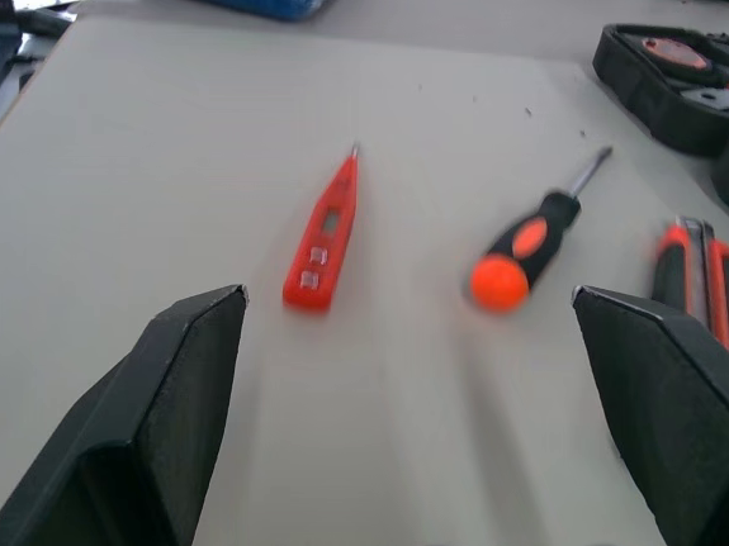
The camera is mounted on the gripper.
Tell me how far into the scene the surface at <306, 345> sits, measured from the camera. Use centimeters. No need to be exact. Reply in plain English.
The distance from the camera to the surface at <306, 345> is 17 cm.

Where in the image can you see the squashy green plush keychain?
I don't see the squashy green plush keychain anywhere in the frame.

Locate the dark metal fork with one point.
No dark metal fork in view, so I can't say.

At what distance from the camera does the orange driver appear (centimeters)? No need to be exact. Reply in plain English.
Judging by eye, the orange driver is 20 cm from the camera.

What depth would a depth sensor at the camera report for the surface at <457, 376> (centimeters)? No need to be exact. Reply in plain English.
The depth of the surface at <457, 376> is 17 cm.

